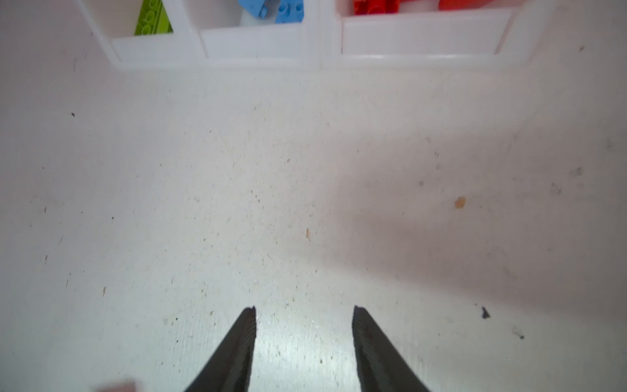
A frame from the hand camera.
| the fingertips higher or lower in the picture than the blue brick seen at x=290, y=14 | Lower. |
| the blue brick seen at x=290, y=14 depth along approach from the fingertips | 16.8 centimeters. |
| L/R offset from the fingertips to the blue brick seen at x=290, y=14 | Left 0.6 centimeters. |
